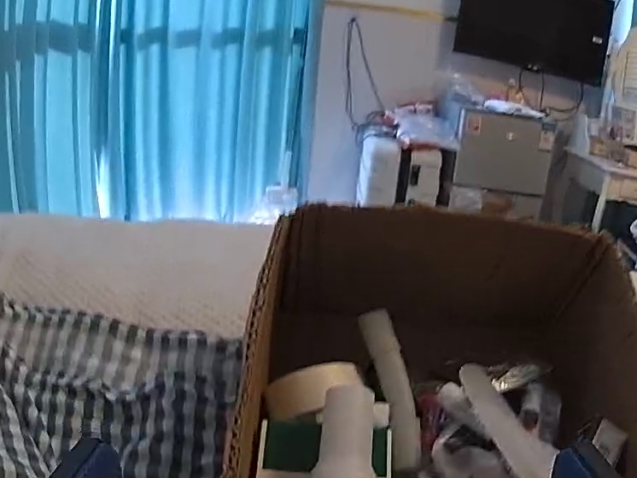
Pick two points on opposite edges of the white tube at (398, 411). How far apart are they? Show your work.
Actual span ≈ 12.0 cm
Edge pixels: (374, 310), (413, 472)
Span in the image = sqrt((413 - 374)^2 + (472 - 310)^2) = 167 px
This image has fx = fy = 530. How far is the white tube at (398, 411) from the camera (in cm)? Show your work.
Distance from the camera = focal length * actual span / span in the image = 530 * 12.0 / 167 = 38.1 cm
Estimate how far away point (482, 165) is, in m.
1.796
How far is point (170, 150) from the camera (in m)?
2.148
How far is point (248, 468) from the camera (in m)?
0.307
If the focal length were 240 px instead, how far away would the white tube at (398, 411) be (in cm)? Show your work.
Distance from the camera = focal length * actual span / span in the image = 240 * 12.0 / 167 = 17.2 cm
